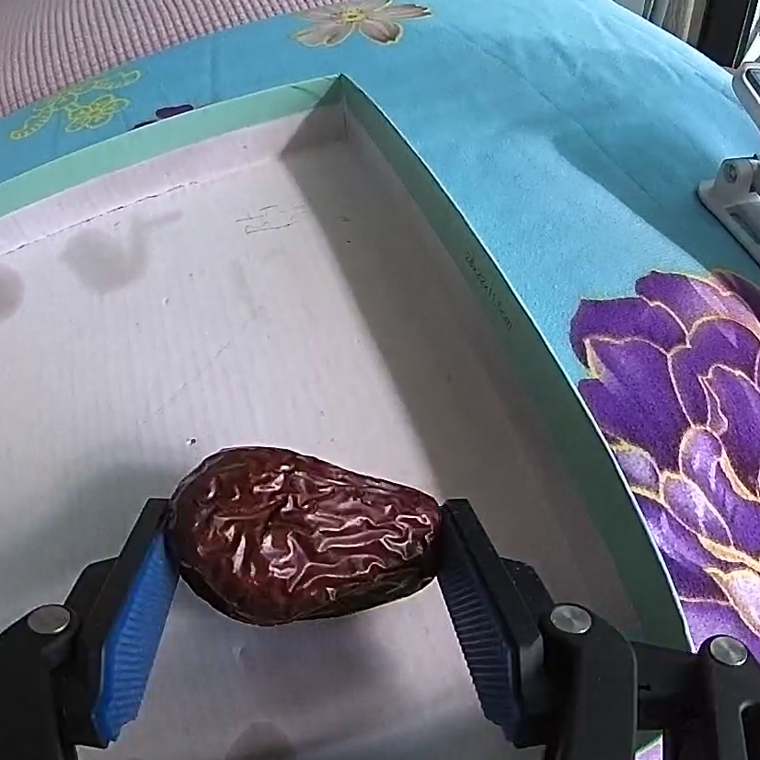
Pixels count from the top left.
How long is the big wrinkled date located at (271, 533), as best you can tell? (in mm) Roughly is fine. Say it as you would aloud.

Fifty-three millimetres.

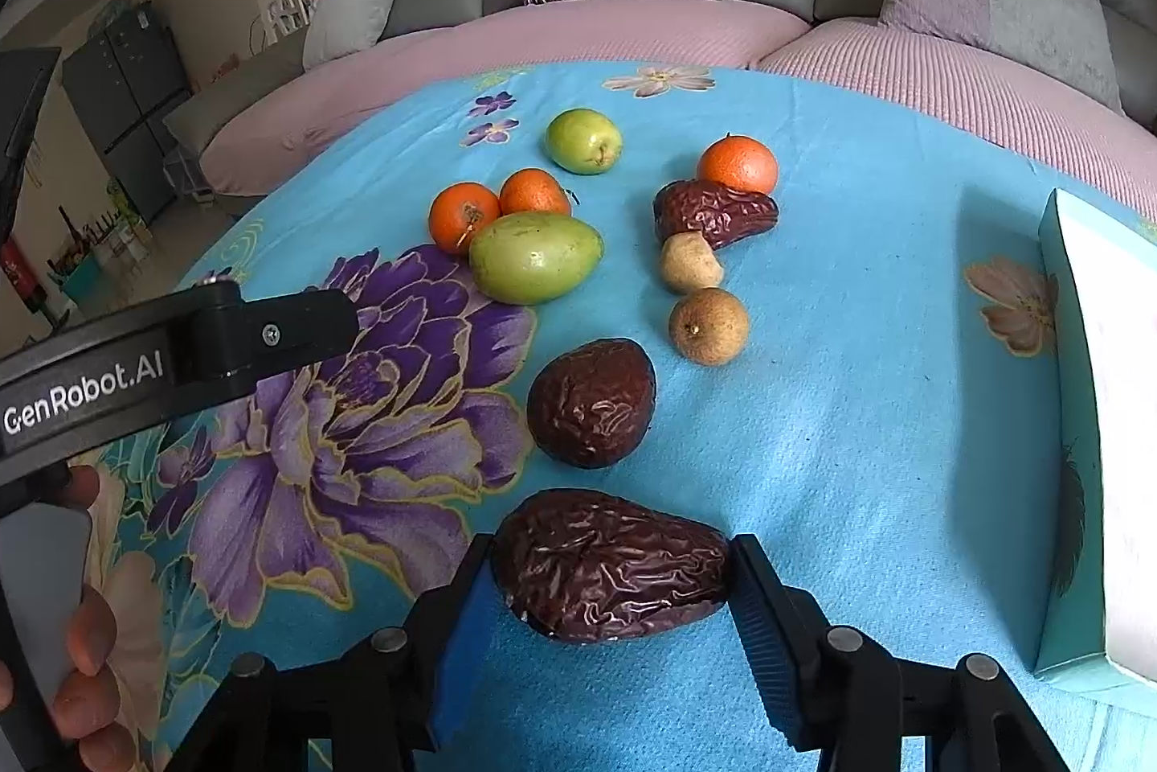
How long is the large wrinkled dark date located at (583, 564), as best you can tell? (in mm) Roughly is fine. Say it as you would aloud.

Fifty-two millimetres.

